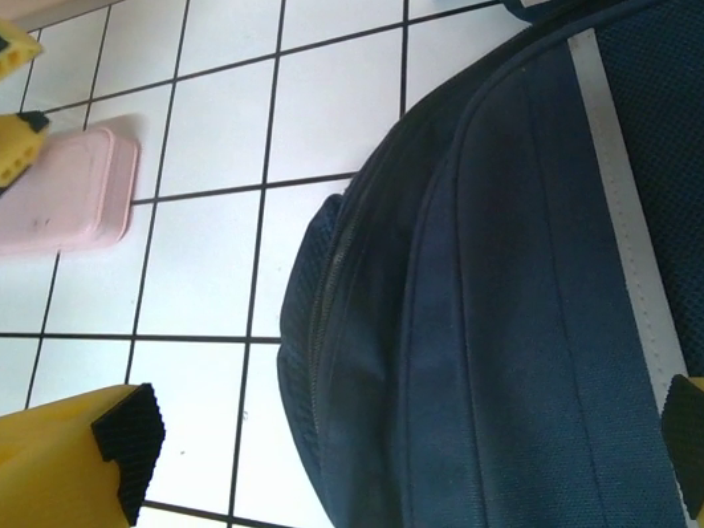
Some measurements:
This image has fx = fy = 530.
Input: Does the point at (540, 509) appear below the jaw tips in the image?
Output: Yes.
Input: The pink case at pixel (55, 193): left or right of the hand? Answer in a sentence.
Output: Relative to my fingers, the pink case at pixel (55, 193) is on my left.
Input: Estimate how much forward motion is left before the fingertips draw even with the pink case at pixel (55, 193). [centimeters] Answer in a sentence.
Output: The forward distance from the fingertips along the tool axis to the pink case at pixel (55, 193) is 30 cm.
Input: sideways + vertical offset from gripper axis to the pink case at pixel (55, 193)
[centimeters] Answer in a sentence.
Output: It's 27 cm to the left and 9 cm down in the gripper's frame.
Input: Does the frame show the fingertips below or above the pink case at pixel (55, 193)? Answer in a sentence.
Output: The fingertips appear below the pink case at pixel (55, 193) in the frame.
